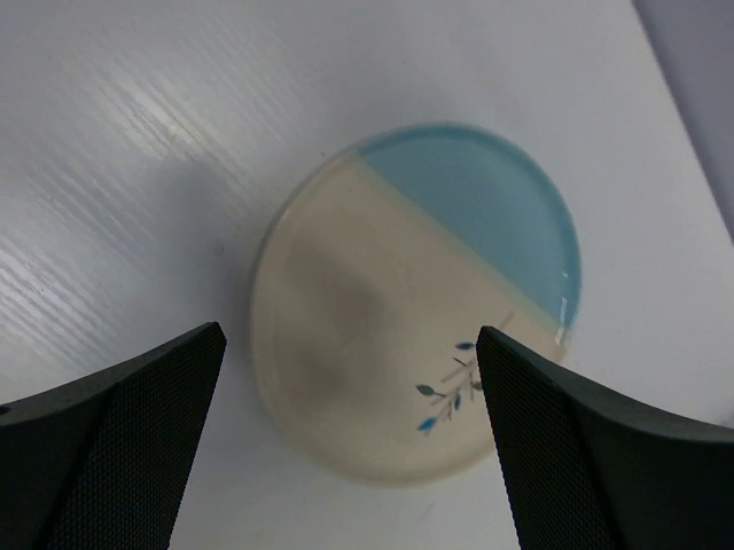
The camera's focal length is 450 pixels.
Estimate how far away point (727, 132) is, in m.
0.304
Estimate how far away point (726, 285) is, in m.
0.357
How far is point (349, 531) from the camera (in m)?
0.270
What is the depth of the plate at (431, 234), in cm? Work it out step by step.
Actual size ≈ 20.5 cm
Edge pixels: (299, 447), (523, 152)
Size in the image = sqrt((523 - 299)^2 + (447 - 152)^2) = 370 px
Depth = focal length * actual size / size in the image = 450 * 20.5 / 370 = 24.9 cm
